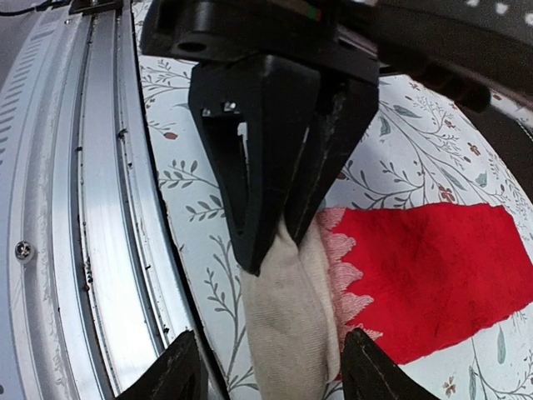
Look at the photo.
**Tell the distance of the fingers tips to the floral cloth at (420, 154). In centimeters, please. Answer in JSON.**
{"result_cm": 18.1}

